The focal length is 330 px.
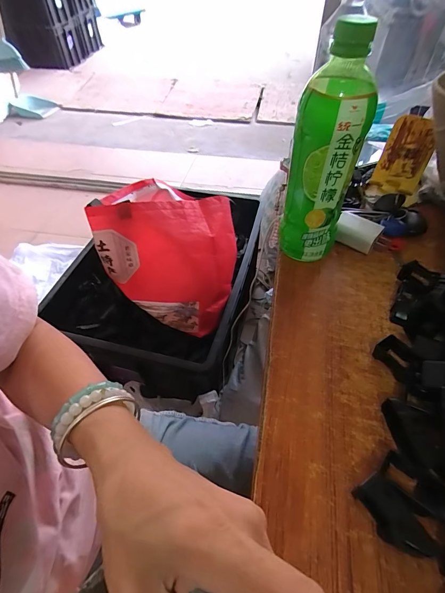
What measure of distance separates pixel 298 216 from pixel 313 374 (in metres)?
0.160

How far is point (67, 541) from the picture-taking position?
287 millimetres

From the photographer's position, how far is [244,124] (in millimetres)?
2231

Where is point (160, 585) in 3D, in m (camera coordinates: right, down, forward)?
(-0.025, 0.115, 0.130)

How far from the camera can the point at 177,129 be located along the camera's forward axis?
6.777 feet

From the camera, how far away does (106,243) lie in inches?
22.95

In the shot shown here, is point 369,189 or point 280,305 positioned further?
point 369,189

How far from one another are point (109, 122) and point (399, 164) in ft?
7.555

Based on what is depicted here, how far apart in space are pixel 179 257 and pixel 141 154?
1.533 metres

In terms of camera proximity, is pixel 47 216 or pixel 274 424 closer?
pixel 274 424

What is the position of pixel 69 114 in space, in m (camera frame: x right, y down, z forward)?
(-1.118, -1.328, 2.386)

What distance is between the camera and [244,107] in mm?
2273

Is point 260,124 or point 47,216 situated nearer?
point 47,216

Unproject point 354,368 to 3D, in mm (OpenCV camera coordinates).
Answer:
(118, 64, 291)

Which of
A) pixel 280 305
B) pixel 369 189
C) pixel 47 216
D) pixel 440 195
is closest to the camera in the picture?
pixel 280 305

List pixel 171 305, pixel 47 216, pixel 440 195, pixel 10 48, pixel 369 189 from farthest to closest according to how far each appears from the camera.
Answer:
pixel 10 48 → pixel 47 216 → pixel 171 305 → pixel 369 189 → pixel 440 195

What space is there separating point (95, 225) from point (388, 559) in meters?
0.561

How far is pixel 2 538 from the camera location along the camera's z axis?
235 millimetres

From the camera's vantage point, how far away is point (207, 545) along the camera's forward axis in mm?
120

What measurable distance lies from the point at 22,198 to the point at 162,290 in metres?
1.387

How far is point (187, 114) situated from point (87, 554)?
8.368ft

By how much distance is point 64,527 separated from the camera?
292 millimetres

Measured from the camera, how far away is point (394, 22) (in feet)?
6.099
